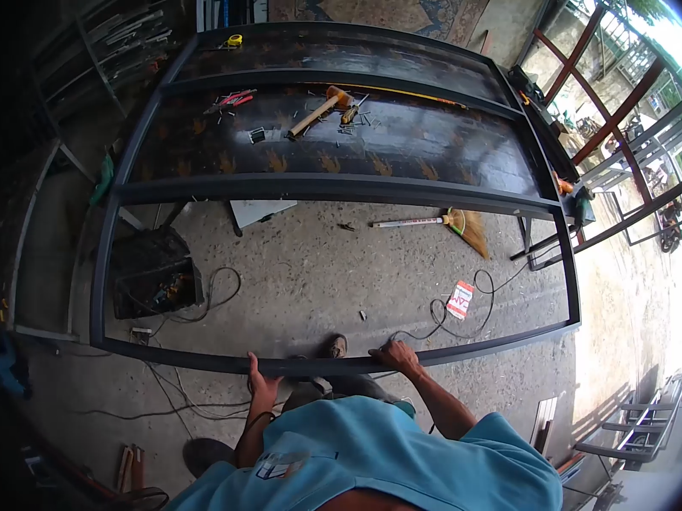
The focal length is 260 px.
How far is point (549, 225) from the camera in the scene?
1717 millimetres

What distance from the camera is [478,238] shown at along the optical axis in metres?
1.592

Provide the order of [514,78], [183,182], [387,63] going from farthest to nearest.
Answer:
[514,78]
[387,63]
[183,182]

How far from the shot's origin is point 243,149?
761 millimetres

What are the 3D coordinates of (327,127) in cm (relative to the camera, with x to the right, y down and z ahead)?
(-4.9, -44.2, 82.8)

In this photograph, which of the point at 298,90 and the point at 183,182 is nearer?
the point at 183,182

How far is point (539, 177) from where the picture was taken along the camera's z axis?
0.892 meters

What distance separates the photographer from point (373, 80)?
3.071 feet

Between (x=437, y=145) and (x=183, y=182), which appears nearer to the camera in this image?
(x=183, y=182)

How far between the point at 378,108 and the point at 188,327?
4.717ft

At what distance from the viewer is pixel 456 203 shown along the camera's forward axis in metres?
0.888

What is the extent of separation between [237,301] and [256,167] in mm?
856

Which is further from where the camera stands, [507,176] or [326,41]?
[326,41]

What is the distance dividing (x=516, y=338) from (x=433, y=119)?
907mm

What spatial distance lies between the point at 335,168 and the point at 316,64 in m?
0.606

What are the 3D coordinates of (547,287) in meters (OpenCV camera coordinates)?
(1.639, 0.266, 1.590)

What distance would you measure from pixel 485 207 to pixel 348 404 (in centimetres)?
86.4

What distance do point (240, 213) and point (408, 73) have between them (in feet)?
3.919

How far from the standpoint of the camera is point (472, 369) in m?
1.362

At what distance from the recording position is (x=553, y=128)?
936 mm

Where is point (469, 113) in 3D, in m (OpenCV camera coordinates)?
(0.579, -0.650, 0.958)

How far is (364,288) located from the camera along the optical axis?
1450mm

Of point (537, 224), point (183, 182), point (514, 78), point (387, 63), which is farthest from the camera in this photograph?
point (537, 224)
